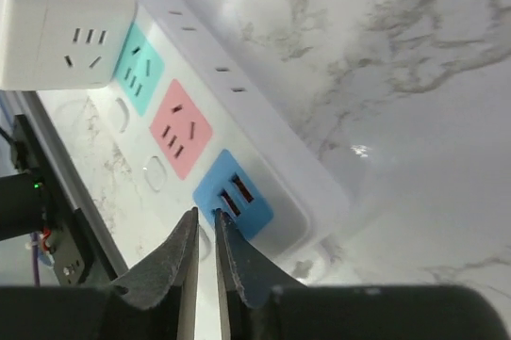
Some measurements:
If paper is unrolled rightward across the image from beyond both, which of the teal outlet at (x=140, y=66) or the blue USB outlet at (x=226, y=188) vanishes under it second?
the blue USB outlet
Moving your eyes upward from the bottom of the picture, which do you hit first: the pink outlet at (x=180, y=129) or the blue USB outlet at (x=226, y=188)?
the blue USB outlet
With the photo rotated by two full turns, is the blue USB outlet at (x=226, y=188) to the left or right of the teal outlet at (x=140, y=66)?
right
